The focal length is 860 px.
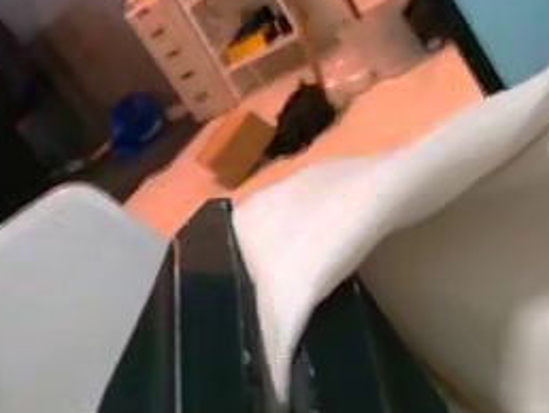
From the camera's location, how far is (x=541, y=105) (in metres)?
0.09

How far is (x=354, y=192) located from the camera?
0.09m

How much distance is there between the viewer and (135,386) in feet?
0.25

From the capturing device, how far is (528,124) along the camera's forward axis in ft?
0.30

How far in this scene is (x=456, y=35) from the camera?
942mm

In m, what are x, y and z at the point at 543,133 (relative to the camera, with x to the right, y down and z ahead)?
(0.028, -0.008, 0.093)

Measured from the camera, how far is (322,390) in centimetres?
7.5

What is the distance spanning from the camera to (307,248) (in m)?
0.08

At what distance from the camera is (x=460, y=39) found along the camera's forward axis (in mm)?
949

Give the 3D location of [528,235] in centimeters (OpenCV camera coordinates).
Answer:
(2.6, 0.3, 9.4)

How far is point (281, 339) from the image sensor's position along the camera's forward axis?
3.16 inches

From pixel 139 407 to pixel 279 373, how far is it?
1.3 cm

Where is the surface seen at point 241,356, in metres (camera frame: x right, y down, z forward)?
(-0.003, 0.013, 0.076)

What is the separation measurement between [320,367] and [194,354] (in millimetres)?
11
